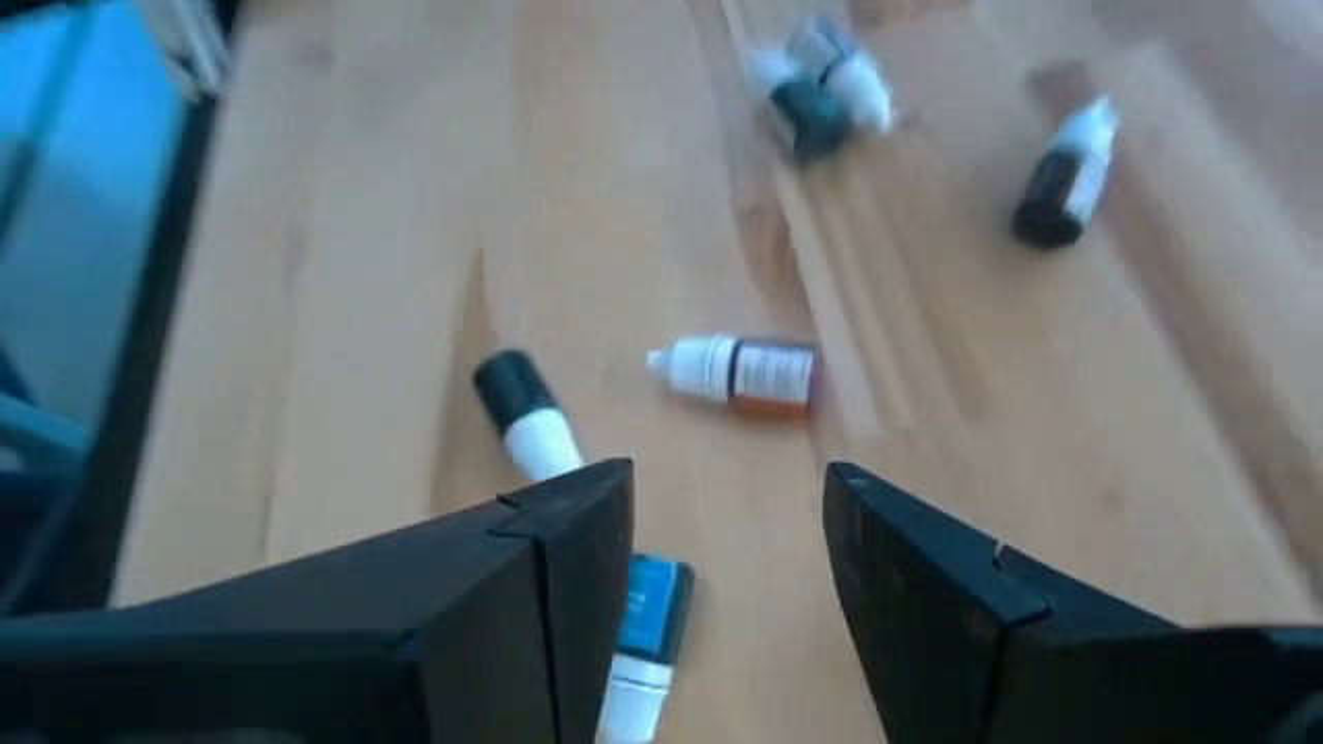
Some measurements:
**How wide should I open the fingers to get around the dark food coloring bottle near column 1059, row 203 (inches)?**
0.7

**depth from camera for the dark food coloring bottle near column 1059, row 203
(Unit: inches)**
7.2

